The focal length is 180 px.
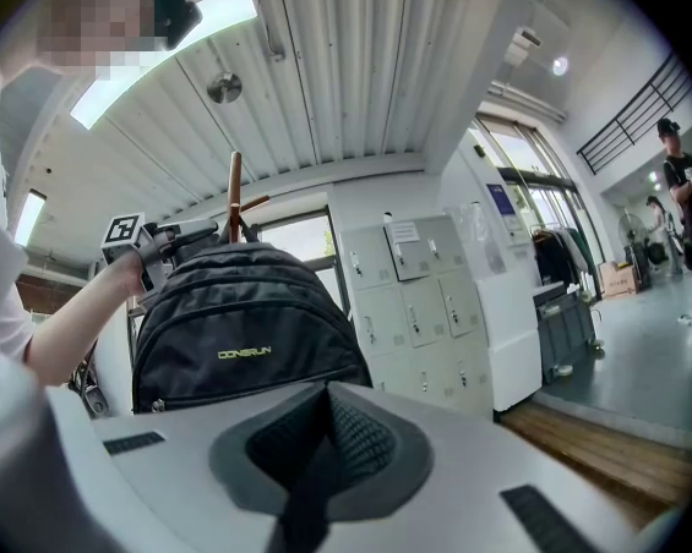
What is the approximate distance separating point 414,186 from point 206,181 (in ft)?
7.576

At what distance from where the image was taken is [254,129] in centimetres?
126.4

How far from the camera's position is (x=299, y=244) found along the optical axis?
2135mm

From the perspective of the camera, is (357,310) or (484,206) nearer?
(357,310)

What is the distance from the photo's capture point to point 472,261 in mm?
1391

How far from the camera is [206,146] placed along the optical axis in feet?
3.997

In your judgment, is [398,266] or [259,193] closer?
[398,266]

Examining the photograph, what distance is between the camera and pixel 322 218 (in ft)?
7.224

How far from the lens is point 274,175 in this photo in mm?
1856

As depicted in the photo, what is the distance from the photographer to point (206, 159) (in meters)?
1.345

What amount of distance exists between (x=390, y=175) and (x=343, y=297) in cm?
151.1

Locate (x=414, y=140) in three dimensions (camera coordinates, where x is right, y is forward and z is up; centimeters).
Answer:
(78.5, 179.7, 153.6)

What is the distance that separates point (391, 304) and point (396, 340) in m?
0.243

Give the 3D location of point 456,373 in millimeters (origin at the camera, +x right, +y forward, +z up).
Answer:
(779, 1097, -661)

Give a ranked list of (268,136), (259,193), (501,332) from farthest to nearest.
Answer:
(259,193) > (268,136) > (501,332)

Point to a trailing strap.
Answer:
(301,505)

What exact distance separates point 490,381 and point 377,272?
3.903 ft

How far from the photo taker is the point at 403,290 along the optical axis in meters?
1.221
